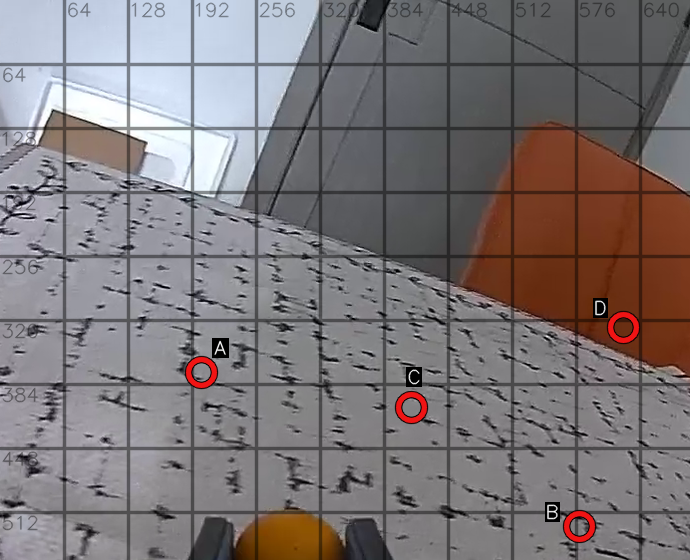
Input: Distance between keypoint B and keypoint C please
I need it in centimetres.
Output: 9.7 cm
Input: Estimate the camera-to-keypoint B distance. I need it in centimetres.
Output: 31.0 cm
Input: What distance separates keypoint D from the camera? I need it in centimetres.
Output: 89.6 cm
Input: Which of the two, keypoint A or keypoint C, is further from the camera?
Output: Keypoint C
